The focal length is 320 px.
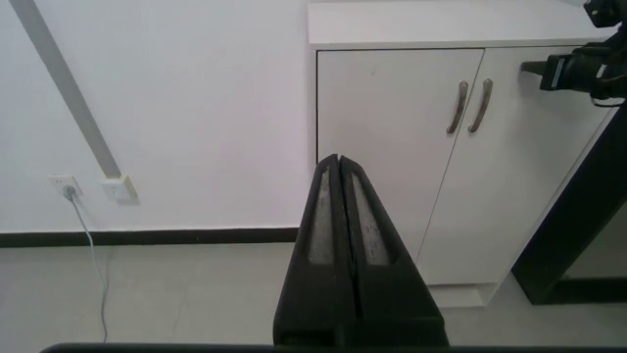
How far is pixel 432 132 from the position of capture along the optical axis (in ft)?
1.738

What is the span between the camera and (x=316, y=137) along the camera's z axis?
514mm

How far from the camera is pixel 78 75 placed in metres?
0.731

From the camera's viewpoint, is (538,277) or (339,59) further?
(538,277)

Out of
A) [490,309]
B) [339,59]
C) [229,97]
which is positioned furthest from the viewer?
[490,309]

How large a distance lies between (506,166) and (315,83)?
0.386m

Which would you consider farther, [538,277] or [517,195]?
[538,277]

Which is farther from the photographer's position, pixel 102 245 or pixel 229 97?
pixel 102 245

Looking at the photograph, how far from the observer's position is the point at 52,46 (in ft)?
2.247

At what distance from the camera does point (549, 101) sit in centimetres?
50.2

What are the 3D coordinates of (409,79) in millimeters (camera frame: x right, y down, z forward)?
(142, -145, 468)

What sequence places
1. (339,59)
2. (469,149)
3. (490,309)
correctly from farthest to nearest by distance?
(490,309) → (469,149) → (339,59)

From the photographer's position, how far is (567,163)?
58.3 centimetres

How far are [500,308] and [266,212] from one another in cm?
75.2

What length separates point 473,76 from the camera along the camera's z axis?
1.545ft

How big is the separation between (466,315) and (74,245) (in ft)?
4.179

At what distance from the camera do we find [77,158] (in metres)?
0.874

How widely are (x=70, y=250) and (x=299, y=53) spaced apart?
1016 millimetres

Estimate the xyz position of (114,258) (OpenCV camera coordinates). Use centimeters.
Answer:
(-65.2, 25.8, 106.0)

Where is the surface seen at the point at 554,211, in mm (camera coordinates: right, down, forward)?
(617, 79, 813)

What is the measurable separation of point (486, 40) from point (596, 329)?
3.135 ft

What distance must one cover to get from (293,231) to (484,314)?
2.001 ft

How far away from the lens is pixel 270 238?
1.086 m
